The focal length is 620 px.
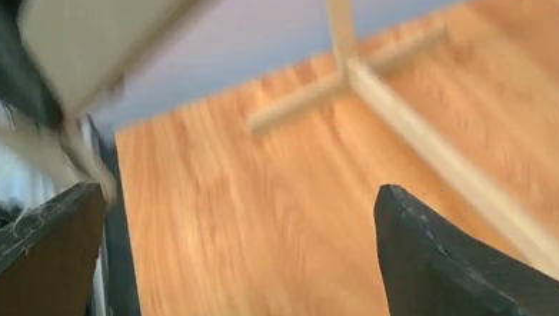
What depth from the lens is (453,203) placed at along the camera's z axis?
0.589 meters

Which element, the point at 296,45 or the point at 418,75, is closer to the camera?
the point at 418,75

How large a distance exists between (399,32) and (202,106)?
273 mm

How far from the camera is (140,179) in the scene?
2.333 ft

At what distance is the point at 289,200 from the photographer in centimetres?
64.0

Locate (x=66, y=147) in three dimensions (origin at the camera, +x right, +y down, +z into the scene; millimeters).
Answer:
(-68, -3, 194)

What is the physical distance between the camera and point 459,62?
2.381 feet

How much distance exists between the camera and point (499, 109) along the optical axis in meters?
0.661

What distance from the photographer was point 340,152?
67.0 centimetres

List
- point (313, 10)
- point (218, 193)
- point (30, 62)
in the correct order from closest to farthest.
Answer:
1. point (30, 62)
2. point (218, 193)
3. point (313, 10)

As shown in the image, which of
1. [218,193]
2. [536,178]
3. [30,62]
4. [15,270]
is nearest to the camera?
[15,270]

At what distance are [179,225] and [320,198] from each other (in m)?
0.151

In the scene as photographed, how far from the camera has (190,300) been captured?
0.581 meters

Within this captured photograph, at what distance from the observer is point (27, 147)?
0.202 metres

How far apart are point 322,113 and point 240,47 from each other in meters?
0.156

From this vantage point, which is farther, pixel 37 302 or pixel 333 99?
pixel 333 99

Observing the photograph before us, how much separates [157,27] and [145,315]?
0.521 m

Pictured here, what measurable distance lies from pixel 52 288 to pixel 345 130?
59.3 cm

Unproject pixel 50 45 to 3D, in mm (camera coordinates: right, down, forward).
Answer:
(-52, -26, 138)

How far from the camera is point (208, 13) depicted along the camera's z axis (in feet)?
2.476

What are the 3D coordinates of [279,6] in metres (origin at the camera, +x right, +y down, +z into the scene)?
(-0.001, -0.194, 0.774)

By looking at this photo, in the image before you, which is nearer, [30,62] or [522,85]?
[30,62]

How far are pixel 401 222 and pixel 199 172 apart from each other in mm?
589
